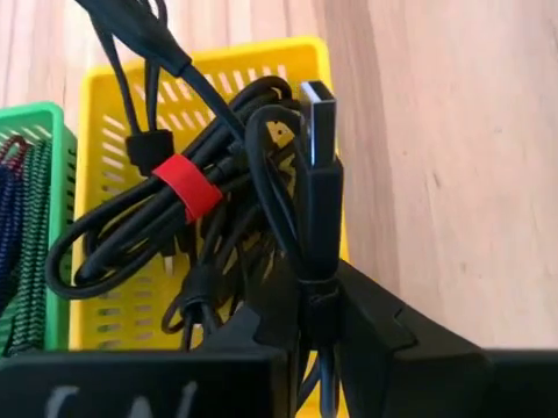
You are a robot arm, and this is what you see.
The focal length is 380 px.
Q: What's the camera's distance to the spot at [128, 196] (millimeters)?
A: The spot at [128, 196] sits about 164 millimeters away.
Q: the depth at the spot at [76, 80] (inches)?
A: Estimated at 9.4 inches.
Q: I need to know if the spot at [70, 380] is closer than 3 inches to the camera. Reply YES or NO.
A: YES
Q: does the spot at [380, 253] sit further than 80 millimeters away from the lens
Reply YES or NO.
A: YES
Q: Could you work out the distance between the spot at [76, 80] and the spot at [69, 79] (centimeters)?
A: Just about 0.5 centimeters.
